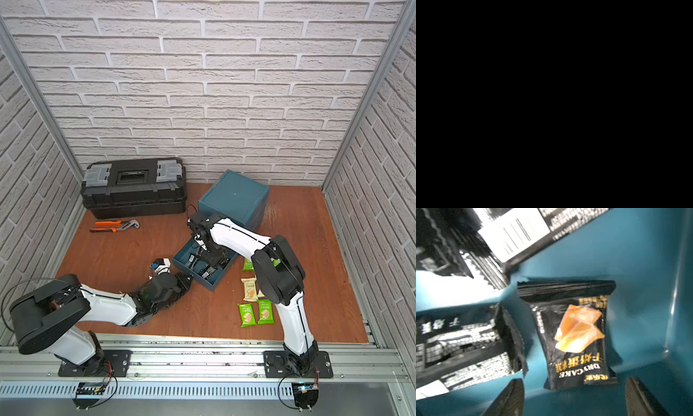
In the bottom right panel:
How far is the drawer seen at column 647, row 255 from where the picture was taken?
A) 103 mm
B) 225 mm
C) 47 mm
A)
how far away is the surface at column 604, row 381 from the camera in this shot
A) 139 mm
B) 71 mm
A)
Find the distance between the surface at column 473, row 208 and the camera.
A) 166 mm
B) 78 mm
B)
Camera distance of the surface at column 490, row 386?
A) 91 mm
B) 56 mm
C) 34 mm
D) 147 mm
D)
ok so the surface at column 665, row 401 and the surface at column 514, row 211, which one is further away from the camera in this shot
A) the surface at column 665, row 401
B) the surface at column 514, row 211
A)
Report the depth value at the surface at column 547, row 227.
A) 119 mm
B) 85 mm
B)
